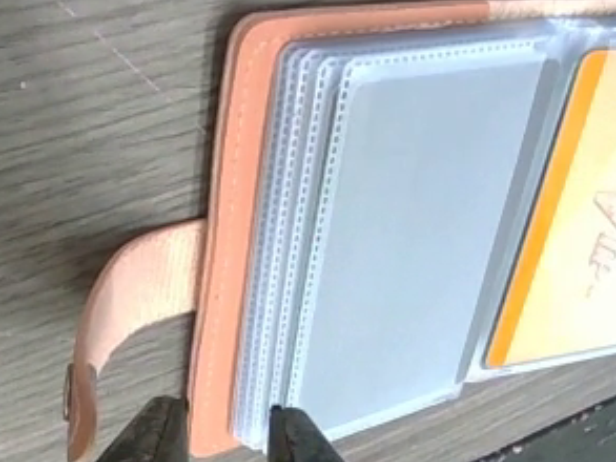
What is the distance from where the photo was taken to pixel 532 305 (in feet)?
0.763

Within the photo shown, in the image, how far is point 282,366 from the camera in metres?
0.195

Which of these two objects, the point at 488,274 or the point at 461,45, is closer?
the point at 461,45

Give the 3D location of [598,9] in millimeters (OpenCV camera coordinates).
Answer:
(63, -48, 207)

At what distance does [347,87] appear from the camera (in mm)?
166

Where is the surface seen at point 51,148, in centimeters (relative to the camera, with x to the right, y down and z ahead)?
(-4.4, -1.4, 15.5)

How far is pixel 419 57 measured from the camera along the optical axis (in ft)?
0.563

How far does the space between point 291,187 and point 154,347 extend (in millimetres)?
47

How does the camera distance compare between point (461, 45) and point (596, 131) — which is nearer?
point (461, 45)

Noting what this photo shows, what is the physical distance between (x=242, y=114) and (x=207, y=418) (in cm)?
7.4

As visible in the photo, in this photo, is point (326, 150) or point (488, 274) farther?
point (488, 274)

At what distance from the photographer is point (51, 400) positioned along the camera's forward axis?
183mm

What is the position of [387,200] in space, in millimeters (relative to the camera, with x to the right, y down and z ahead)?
(15, -6, 183)

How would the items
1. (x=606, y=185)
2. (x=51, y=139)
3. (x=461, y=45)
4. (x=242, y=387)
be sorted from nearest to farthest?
(x=51, y=139) → (x=461, y=45) → (x=242, y=387) → (x=606, y=185)

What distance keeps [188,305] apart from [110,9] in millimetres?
64

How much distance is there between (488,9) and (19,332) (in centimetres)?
11.3

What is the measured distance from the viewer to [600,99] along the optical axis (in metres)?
0.205

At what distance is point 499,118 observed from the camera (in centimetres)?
19.0

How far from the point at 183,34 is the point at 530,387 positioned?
0.565 ft

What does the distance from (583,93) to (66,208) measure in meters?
0.112

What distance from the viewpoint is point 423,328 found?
0.694 ft

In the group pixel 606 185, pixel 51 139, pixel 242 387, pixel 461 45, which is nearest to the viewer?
pixel 51 139

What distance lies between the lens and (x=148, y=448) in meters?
0.115
